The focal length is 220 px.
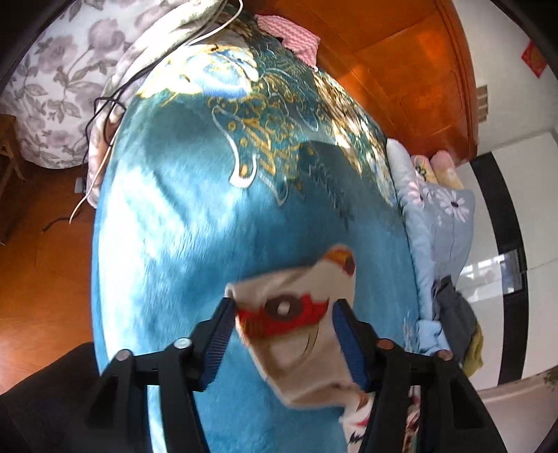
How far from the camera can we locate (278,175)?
19.8 cm

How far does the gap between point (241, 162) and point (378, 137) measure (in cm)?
70.0

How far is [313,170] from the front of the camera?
253 millimetres

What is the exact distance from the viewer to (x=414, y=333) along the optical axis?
452mm

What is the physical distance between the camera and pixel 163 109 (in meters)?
0.128

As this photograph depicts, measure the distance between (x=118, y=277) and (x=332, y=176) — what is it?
0.280 meters

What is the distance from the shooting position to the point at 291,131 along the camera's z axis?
0.786 feet

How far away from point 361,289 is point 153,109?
306 mm

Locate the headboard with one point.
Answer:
[412, 80]

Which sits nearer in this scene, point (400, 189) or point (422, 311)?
point (422, 311)

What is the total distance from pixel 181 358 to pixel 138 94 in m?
0.210

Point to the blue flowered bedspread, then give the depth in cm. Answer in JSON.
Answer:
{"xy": [181, 216], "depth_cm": 12.5}

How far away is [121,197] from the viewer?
10.4cm

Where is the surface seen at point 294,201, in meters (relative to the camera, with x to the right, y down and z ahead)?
(0.012, -0.042, 0.207)

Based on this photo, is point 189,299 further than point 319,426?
No

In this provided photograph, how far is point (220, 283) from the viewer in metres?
0.133

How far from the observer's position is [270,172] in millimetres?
191

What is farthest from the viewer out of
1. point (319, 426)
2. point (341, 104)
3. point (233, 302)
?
point (341, 104)

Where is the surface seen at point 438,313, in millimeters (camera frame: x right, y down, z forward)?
(446, 196, 470)
